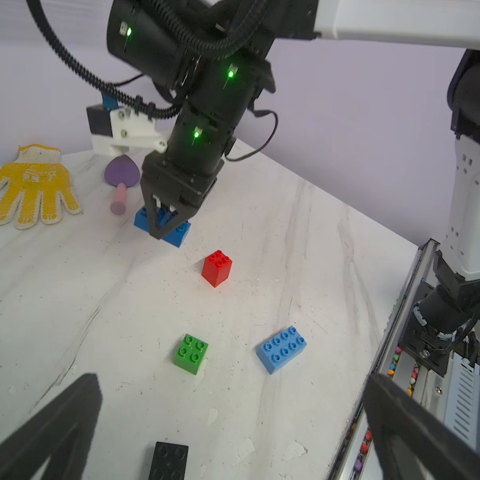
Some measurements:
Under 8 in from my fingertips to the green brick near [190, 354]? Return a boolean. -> false
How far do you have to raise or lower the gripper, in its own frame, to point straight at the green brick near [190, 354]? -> down 7.1 in
